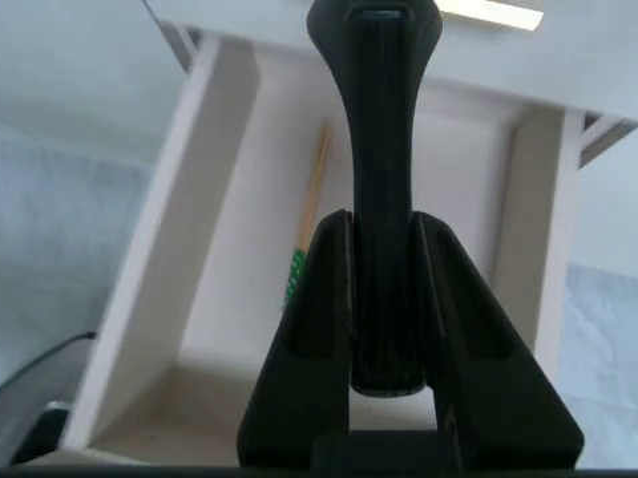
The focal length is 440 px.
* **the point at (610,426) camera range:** 79.9 centimetres
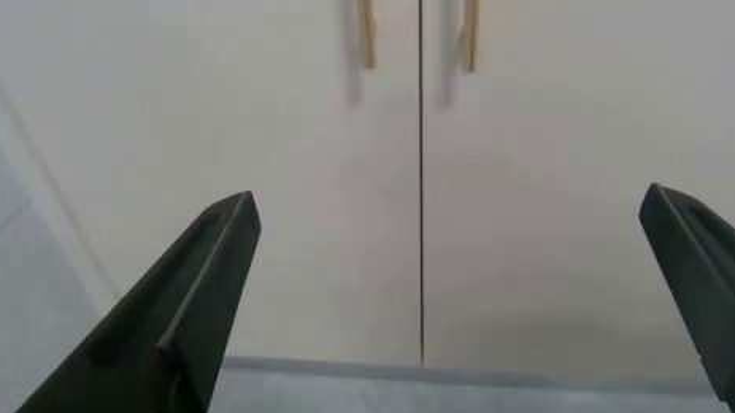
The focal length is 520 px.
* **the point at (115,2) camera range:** 45.1 centimetres
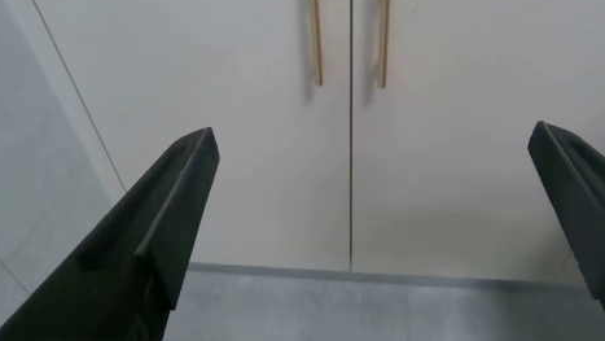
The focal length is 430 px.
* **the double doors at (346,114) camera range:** 60.7 centimetres
